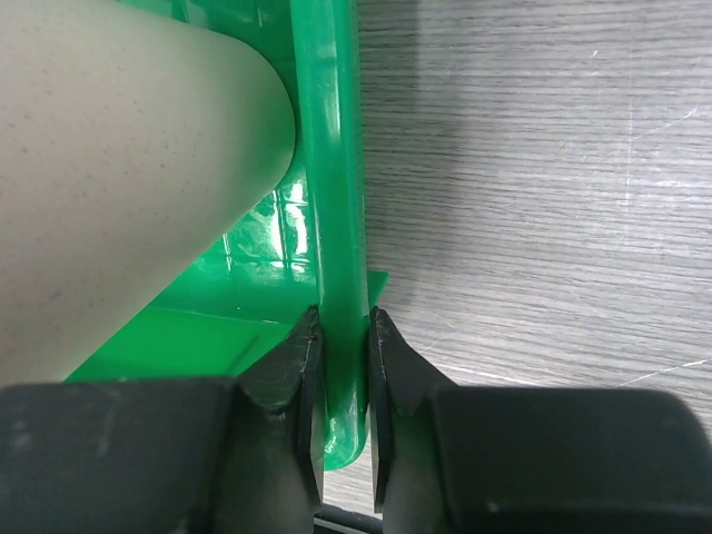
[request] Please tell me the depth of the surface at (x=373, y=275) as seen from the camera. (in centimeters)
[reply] 16.7 centimeters
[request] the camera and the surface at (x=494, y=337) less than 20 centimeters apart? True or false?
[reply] true
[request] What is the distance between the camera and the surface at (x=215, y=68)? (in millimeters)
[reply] 110 millimeters
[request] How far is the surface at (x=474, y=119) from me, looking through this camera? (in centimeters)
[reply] 14.0 centimeters
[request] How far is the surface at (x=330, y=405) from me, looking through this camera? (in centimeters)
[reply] 12.7 centimeters
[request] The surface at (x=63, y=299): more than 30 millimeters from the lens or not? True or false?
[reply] true
